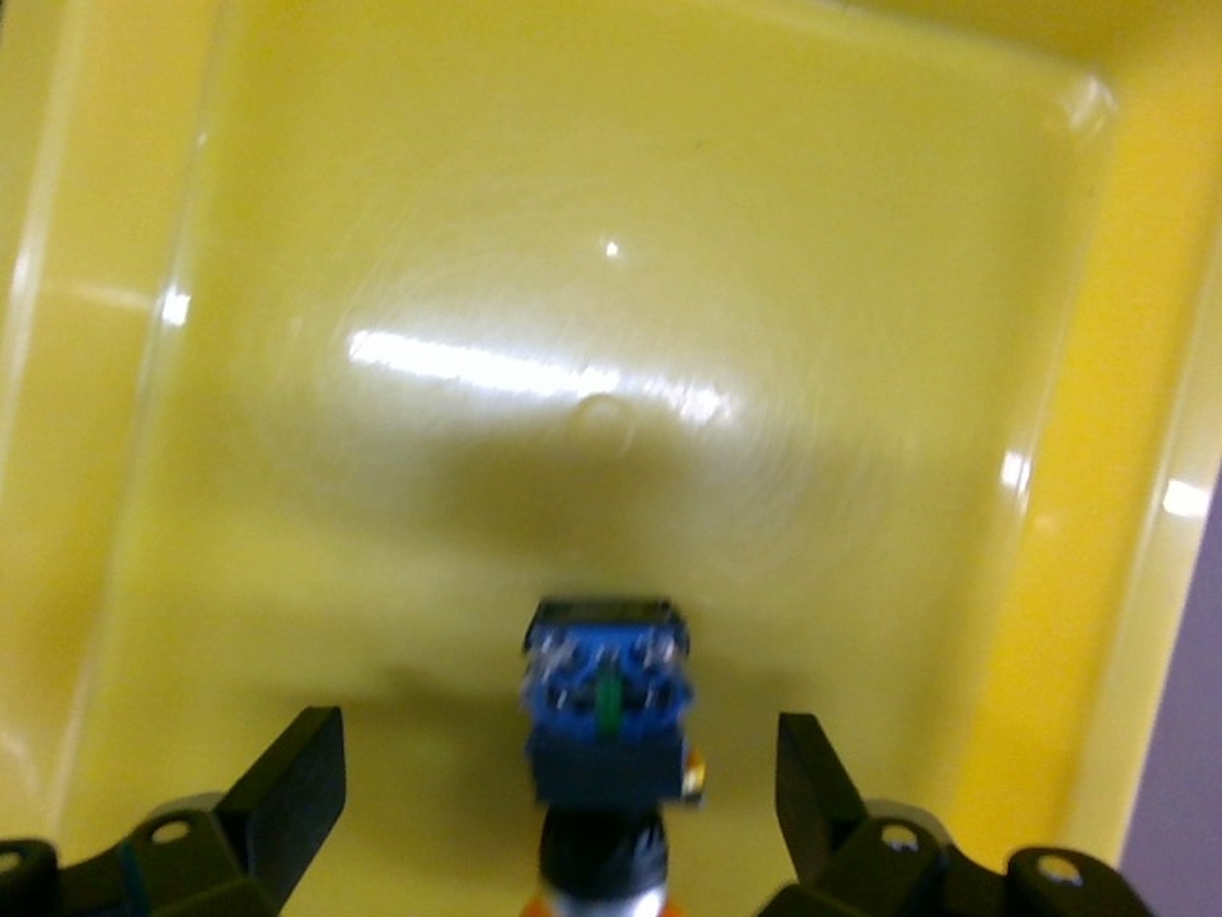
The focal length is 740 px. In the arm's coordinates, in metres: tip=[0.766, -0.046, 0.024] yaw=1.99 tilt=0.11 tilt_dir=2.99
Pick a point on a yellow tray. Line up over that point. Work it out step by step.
Yellow tray: pixel (791, 316)
Spot straight below the gripper: (566, 730)
Gap right in the picture ≈ 0.056 m
Gap up in the picture ≈ 0.094 m
Picture right, in the arm's axes = (cos(yaw), sin(yaw)) = (cos(1.99), sin(1.99)) = (-0.407, 0.913)
Picture up, in the arm's axes = (-sin(yaw), cos(yaw)) = (-0.913, -0.407)
Move = gap right × picture right + gap up × picture up = 0.056 × (-0.407, 0.913) + 0.094 × (-0.913, -0.407) = (-0.109, 0.013) m
Target = tip + move = (0.766, -0.046) + (-0.109, 0.013) = (0.657, -0.033) m
Length of the move = √((-0.109)² + 0.013²) = 0.110 m
Lined up to begin with (within 0.02 m)? 0.110 ≥ 0.02, so no
